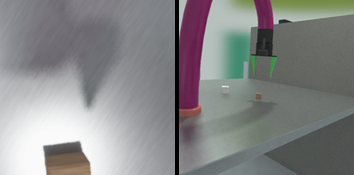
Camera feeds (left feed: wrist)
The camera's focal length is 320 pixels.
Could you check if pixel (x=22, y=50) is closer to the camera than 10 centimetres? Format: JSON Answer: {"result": false}
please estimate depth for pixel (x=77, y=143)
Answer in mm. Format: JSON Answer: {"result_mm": 206}
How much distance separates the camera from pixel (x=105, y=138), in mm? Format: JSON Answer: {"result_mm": 209}
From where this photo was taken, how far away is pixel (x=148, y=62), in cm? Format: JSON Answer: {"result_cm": 21.0}
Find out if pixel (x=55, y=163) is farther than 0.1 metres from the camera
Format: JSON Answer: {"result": true}
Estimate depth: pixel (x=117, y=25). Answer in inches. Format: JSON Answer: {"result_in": 8.0}
